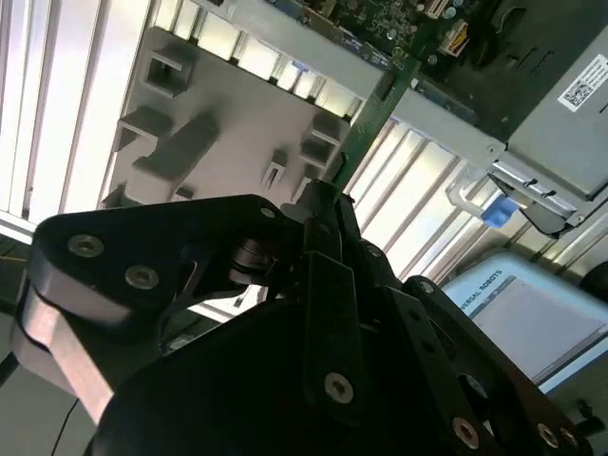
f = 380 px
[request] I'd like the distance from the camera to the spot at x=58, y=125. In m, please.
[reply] 0.38 m
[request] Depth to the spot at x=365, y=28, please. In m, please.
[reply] 0.31 m
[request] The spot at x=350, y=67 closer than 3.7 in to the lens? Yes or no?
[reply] No
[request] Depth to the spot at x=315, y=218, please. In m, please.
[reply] 0.13 m
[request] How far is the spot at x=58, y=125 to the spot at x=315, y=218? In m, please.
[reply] 0.37 m
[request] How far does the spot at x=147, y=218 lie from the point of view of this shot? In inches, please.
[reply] 4 in
